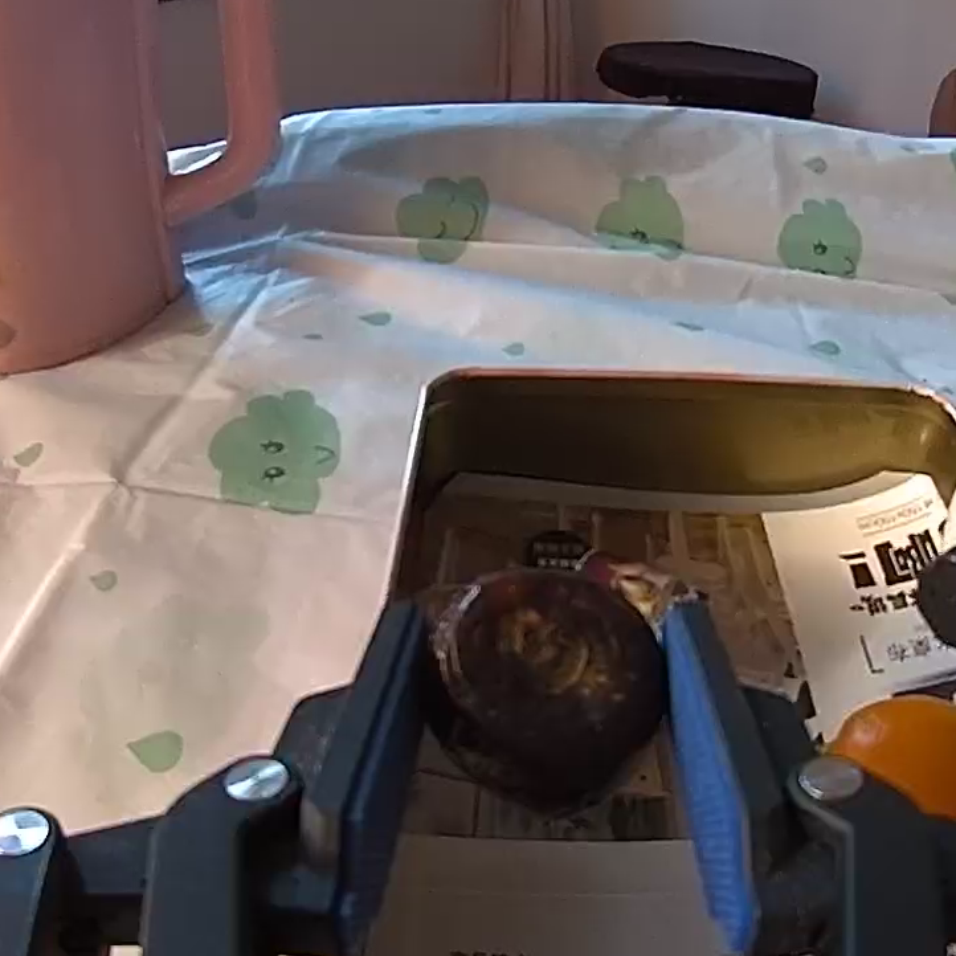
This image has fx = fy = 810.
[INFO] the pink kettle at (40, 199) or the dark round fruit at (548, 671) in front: The dark round fruit.
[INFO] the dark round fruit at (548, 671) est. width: 33 mm.
